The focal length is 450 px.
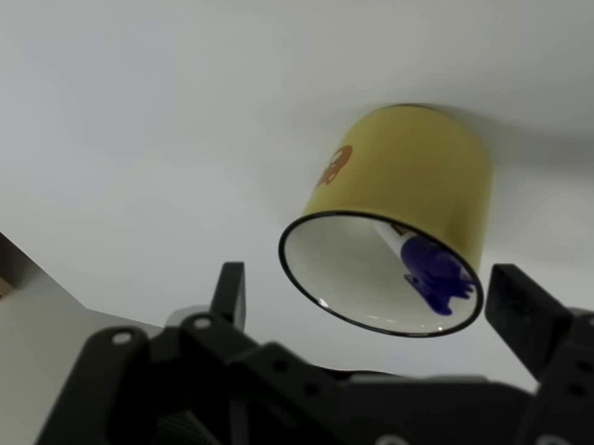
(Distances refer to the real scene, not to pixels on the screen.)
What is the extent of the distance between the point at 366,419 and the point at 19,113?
41.6cm

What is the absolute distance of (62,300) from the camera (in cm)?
119.4

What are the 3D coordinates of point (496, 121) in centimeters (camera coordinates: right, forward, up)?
(9.9, 22.9, 5.0)

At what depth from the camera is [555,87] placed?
0.675 feet

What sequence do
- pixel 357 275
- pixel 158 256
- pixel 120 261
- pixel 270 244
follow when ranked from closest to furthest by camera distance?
1. pixel 357 275
2. pixel 270 244
3. pixel 158 256
4. pixel 120 261

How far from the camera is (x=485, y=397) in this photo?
3.65 inches

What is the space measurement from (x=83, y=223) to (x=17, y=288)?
0.949m

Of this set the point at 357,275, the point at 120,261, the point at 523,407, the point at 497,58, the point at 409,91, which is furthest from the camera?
the point at 120,261

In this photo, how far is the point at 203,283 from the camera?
512 millimetres

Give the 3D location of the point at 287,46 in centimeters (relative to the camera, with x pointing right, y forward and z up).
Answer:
(-0.5, 23.9, 9.2)

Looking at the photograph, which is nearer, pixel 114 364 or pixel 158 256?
pixel 114 364

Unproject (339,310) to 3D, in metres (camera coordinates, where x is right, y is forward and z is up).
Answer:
(0.024, 0.255, -0.050)

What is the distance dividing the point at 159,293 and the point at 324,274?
389 mm

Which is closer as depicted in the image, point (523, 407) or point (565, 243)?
point (523, 407)

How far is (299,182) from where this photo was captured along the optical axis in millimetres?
318

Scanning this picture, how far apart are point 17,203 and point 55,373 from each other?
70.7 centimetres

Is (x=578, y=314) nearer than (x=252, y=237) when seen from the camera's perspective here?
Yes

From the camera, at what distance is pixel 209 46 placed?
0.256 m

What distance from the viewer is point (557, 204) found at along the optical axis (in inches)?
10.03

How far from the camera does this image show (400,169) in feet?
0.671

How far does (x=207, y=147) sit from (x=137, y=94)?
5.9 centimetres

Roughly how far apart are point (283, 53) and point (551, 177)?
15.6cm

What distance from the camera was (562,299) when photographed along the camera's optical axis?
31.4 centimetres
